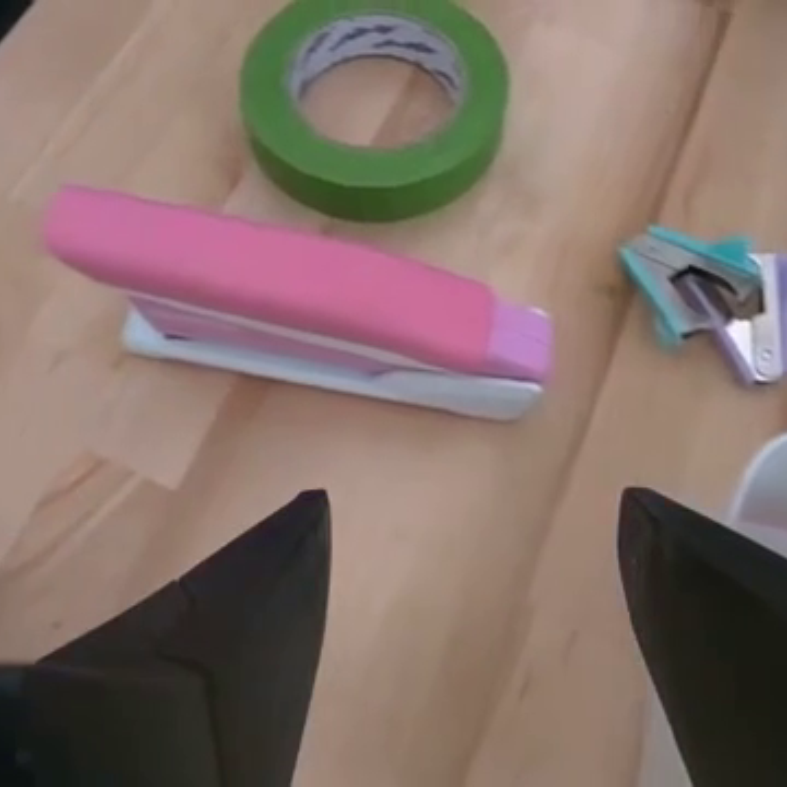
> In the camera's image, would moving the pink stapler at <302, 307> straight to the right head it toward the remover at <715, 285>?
Yes.
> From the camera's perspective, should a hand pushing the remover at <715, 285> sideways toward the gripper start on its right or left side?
Right.
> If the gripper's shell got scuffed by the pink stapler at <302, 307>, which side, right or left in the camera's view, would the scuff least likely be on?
Right.
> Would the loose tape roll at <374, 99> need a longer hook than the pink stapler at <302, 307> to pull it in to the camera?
Yes.
